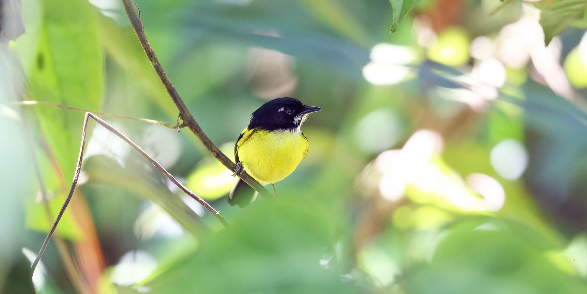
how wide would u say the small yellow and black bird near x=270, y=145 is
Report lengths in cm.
About 3.1 centimeters, judging by the image.

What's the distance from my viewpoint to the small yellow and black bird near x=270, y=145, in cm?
I'd say 19.3 centimeters.

